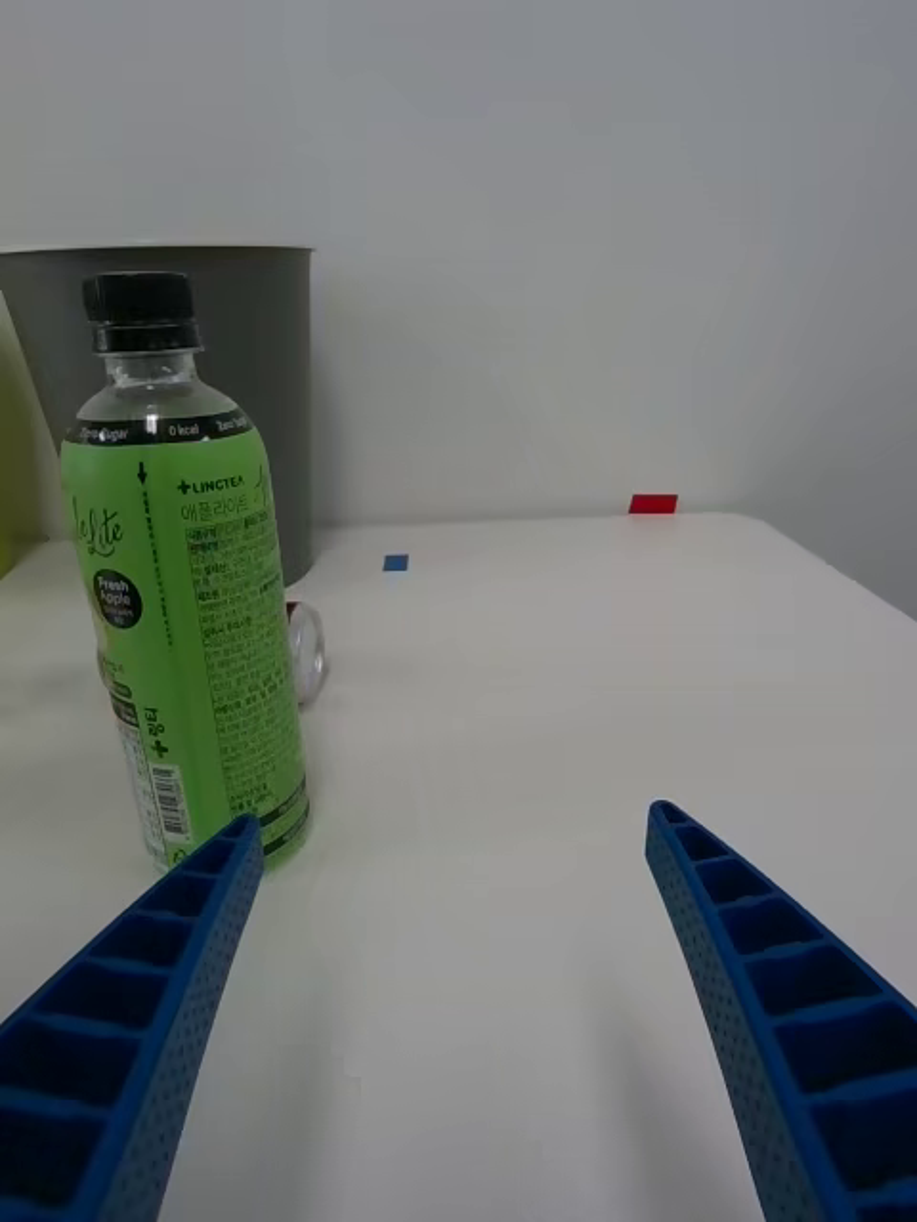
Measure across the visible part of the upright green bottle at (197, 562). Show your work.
True size: about 6.1 cm
Opposite edges: (84, 585), (279, 547)
Size in the image = sqrt((279 - 84)^2 + (585 - 547)^2) = 199 px
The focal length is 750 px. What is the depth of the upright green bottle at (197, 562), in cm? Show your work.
Distance from the camera = focal length * true size / size in the image = 750 * 6.1 / 199 = 23.0 cm
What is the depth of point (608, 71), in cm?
54.4
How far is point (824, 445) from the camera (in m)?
0.692
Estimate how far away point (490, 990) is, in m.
0.235
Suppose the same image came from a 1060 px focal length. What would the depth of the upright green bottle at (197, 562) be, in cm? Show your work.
Distance from the camera = focal length * true size / size in the image = 1060 * 6.1 / 199 = 32.5 cm
